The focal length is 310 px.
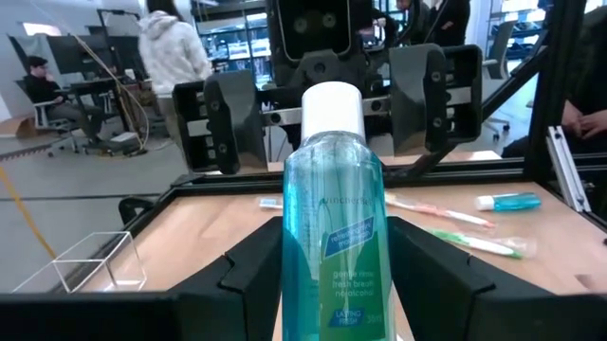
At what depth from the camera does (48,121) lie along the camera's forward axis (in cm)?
377.1

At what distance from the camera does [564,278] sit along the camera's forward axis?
0.35 meters

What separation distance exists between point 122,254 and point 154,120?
14.510 feet

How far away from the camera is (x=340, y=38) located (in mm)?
194

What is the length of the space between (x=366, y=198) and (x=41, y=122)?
496.5 centimetres

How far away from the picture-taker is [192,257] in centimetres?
46.0

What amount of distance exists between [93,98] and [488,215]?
4.67 m

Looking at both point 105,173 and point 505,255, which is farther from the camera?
point 105,173

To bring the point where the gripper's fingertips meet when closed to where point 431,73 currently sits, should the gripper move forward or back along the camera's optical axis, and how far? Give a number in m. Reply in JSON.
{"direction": "forward", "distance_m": 0.050}

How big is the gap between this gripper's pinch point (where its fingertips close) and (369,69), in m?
0.12

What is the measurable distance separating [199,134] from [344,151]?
121 millimetres

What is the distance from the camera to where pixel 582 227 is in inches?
16.86

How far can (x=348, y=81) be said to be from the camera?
0.614 ft

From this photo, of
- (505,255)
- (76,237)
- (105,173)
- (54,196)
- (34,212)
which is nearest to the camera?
(505,255)

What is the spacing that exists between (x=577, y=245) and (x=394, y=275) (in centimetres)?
44.5

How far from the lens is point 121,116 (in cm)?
421.3

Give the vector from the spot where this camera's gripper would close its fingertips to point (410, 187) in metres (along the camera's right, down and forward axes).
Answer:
(0.191, 0.007, 0.484)

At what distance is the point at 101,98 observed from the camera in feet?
12.97

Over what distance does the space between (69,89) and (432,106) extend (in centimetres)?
465.4

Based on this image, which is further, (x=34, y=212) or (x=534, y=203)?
(x=34, y=212)

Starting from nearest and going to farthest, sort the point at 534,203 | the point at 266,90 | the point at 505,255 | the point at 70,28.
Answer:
the point at 266,90 < the point at 505,255 < the point at 534,203 < the point at 70,28

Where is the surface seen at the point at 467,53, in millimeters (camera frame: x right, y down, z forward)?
(92, -69, 175)

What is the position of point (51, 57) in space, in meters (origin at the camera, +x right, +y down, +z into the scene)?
(-2.946, -1.348, 3.519)

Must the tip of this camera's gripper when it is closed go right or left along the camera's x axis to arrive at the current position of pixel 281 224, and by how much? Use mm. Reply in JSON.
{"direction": "left", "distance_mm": 18}

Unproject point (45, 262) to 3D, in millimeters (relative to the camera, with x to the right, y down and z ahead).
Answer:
(-1663, 572, 1943)

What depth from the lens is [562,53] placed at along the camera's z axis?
488mm

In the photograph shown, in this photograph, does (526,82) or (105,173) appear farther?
(105,173)
